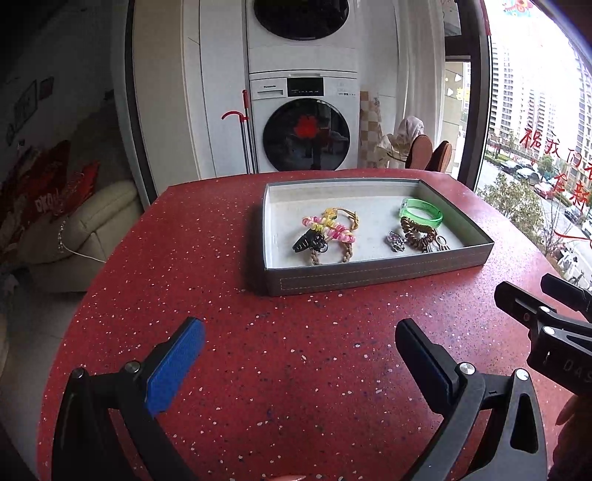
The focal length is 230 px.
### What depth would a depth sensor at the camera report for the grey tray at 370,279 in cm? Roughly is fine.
~22 centimeters

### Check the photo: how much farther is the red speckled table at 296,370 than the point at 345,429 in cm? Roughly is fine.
~4 centimeters

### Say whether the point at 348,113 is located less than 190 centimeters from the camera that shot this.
yes

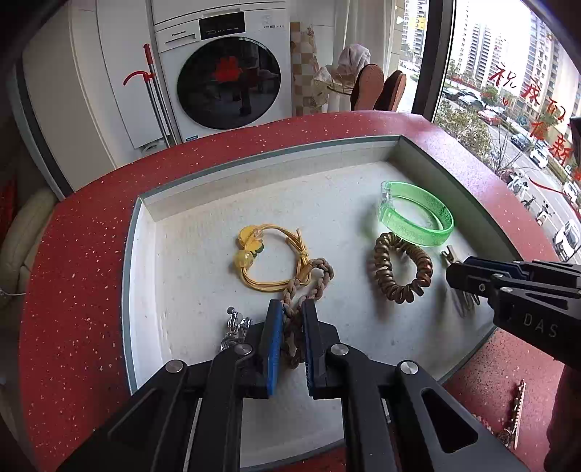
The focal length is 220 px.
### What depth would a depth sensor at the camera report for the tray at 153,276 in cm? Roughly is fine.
~15 centimeters

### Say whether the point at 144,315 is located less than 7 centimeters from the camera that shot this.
no

